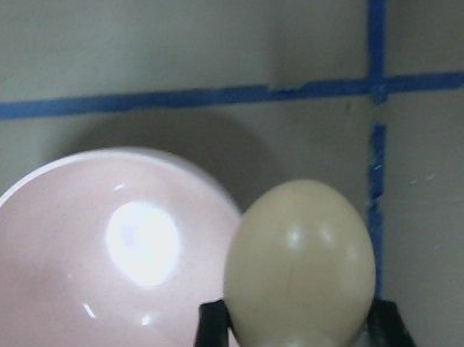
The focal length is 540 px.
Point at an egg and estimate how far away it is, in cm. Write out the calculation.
Location: (299, 273)
Edges: (224, 279), (374, 279)
Size in the image = 374 − 224 = 150 px
Real size ≈ 4.1 cm
Distance = focal length × real size / size in the image = 540 × 4.1 / 150 = 14.8 cm
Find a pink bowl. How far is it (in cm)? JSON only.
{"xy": [96, 257], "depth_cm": 32.2}
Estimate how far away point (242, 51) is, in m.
0.303
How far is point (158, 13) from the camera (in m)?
0.297
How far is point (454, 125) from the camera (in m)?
0.314
